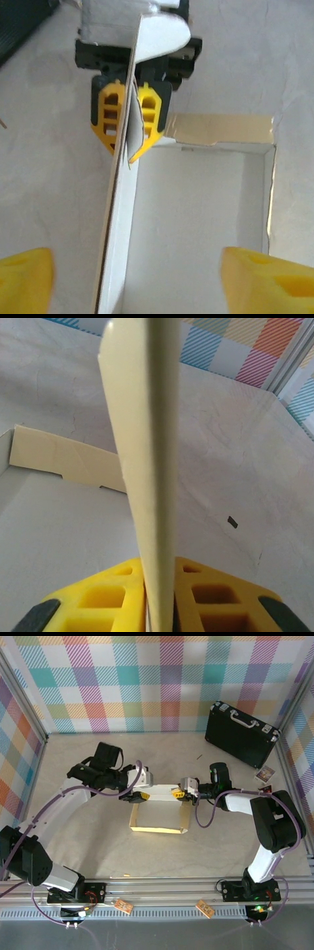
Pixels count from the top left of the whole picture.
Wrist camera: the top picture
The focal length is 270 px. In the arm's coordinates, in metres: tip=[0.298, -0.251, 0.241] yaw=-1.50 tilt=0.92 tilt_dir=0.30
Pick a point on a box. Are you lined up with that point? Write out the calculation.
Box: at (193, 209)
Where the gripper would land if it went straight down: (194, 276)
Offset right in the picture ≈ 0.006 m
Offset up in the picture ≈ 0.073 m
Picture right, in the arm's axes = (cos(yaw), sin(yaw)) = (cos(-1.50), sin(-1.50)) = (0.071, -0.997)
Picture up, in the arm's axes = (-sin(yaw), cos(yaw)) = (0.997, 0.071)
Move = offset right × picture right + offset up × picture up = 0.006 × (0.071, -0.997) + 0.073 × (0.997, 0.071) = (0.073, -0.001) m
Target = tip + move = (0.298, -0.251) + (0.073, -0.001) = (0.371, -0.252) m
Distance to move = √(0.073² + (-0.001)²) = 0.073 m
Lined up (within 0.02 m)? 0.073 ≥ 0.02, so no
